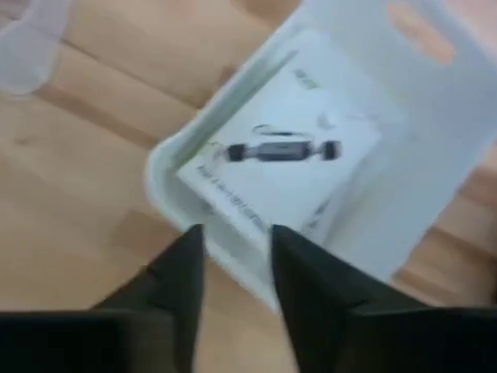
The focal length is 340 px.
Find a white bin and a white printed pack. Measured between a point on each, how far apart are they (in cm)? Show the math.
White bin: at (9, 65), depth ≈ 24.0 cm
White printed pack: at (271, 169), depth ≈ 22.0 cm
Gap in the image plane ≈ 20.0 cm
Depth gap = 24.0 - 22.0 = 2.0 cm
Distance = √(gap in the image plane² + depth gap²) = √(20.0² + 2.0²) = 20.1 cm
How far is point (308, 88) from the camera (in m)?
0.225
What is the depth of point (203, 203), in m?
0.242
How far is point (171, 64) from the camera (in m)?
0.255
